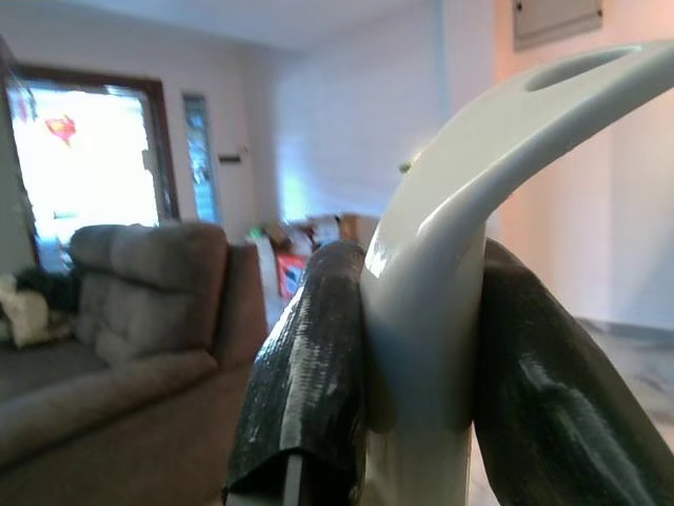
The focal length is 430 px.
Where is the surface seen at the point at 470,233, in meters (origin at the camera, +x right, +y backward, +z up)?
(0.019, -0.061, 0.002)

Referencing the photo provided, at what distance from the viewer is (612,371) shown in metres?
0.061

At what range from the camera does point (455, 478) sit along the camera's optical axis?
0.082 m

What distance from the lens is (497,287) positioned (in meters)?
0.066

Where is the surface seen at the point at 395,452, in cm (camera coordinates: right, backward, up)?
(1.1, -7.8, -3.8)

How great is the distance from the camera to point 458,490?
0.085 meters

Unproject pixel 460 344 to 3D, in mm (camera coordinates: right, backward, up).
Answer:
(19, -66, -15)

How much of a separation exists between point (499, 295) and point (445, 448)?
3.2 centimetres

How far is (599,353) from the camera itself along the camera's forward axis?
6.1cm

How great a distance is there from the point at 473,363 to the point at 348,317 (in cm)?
2.2

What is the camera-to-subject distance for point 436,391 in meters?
0.070

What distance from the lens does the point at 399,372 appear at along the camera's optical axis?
69 millimetres

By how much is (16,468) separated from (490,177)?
1217mm

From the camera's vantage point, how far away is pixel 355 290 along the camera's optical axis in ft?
0.232

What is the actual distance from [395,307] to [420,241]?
11mm

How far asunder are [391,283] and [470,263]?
12 mm

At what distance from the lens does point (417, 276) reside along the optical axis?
62mm
